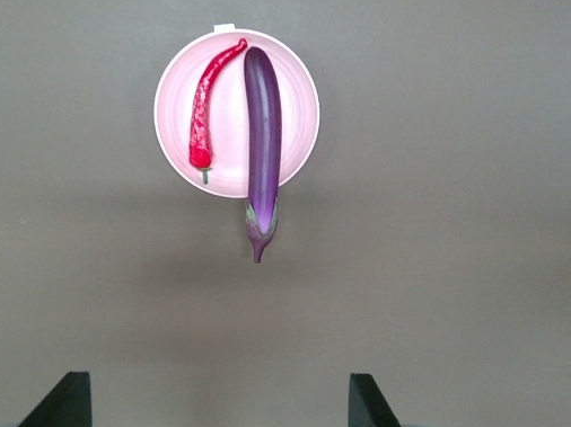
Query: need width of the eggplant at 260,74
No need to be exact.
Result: 4 cm
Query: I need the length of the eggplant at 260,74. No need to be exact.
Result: 23 cm
